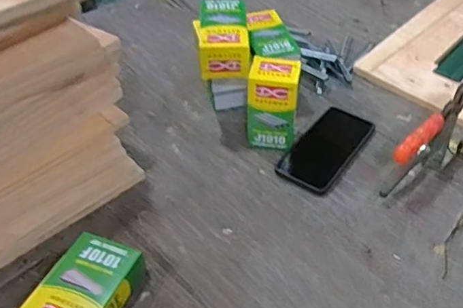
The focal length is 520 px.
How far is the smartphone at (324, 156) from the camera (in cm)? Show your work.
Edges: (352, 114), (297, 185)
Actual size across the line of sight ≈ 12.7 cm
Apparent size = √((352 - 297)² + (185 - 114)²) = 90 px
Distance from the camera = focal length × actual size / apparent size = 520 × 12.7 / 90 = 73.4 cm
